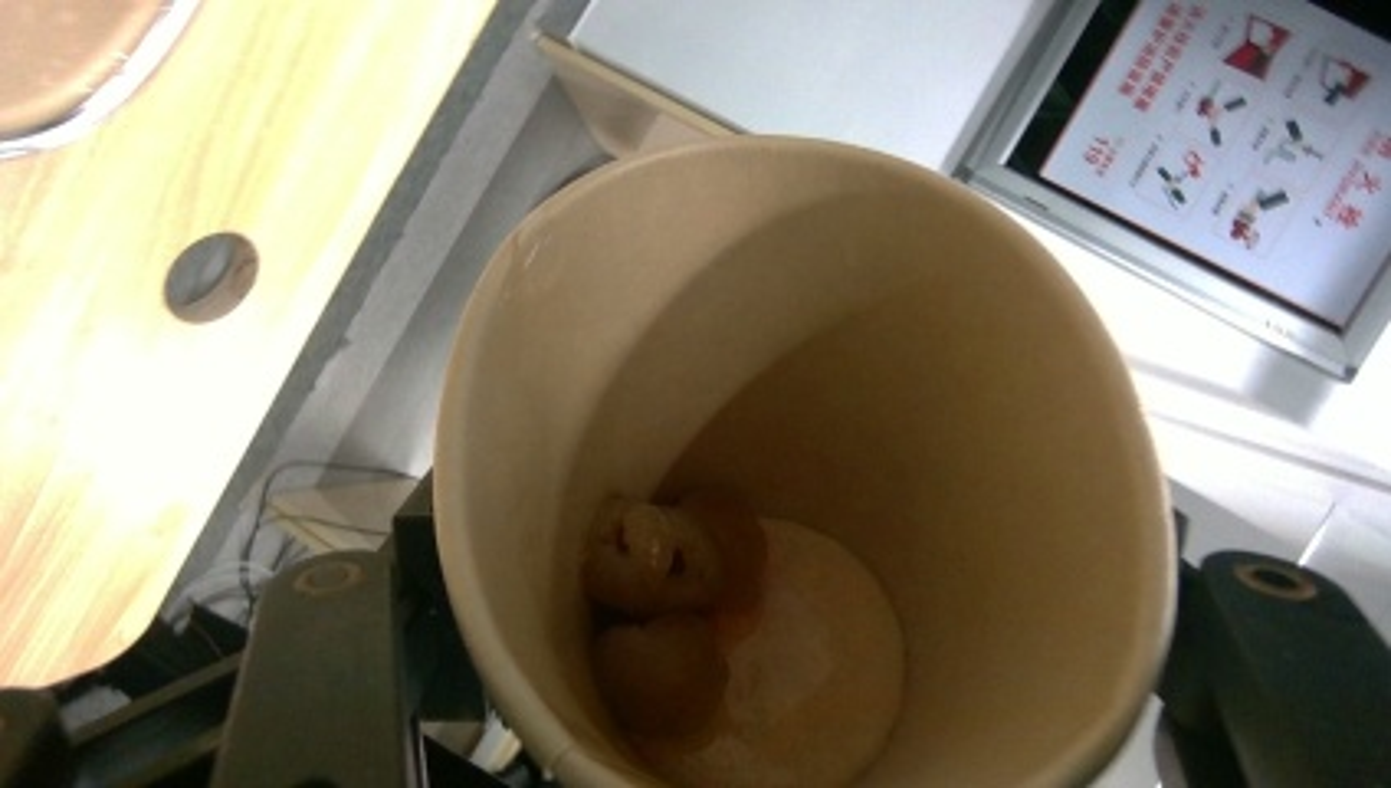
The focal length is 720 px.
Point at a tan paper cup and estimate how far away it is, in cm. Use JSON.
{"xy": [769, 320], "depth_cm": 11.9}
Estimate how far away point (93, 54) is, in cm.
13.3
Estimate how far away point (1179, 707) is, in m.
0.07
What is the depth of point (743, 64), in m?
1.45
